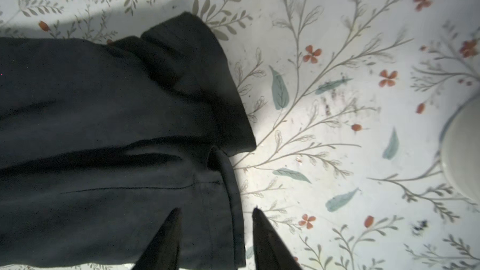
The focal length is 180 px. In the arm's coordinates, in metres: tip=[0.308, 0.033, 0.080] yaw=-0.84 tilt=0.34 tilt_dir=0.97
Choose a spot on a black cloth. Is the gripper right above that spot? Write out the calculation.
Black cloth: at (108, 131)
Going straight down, the gripper lands at: (221, 168)
Error right in the picture ≈ -0.097 m
Error up in the picture ≈ 0.030 m
Picture right, in the arm's axes = (cos(yaw), sin(yaw)) = (cos(-0.84), sin(-0.84)) = (0.667, -0.745)
Picture up, in the arm's axes = (-sin(yaw), cos(yaw)) = (0.745, 0.667)
Move = error right × picture right + error up × picture up = -0.097 × (0.667, -0.745) + 0.030 × (0.745, 0.667) = (-0.042, 0.092) m
New position = tip + move = (0.308, 0.033) + (-0.042, 0.092) = (0.266, 0.125) m
Length of the move = √((-0.042)² + 0.092²) = 0.101 m
Lined up (within 0.02 m)? 0.101 ≥ 0.02, so no
